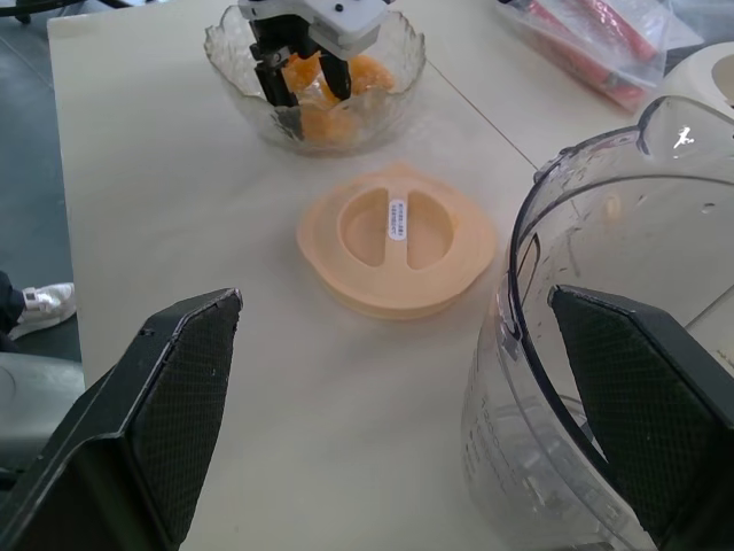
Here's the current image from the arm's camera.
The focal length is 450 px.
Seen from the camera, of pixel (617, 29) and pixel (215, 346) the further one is pixel (617, 29).
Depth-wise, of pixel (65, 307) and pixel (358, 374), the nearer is pixel (358, 374).
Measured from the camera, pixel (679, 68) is 237 mm away.
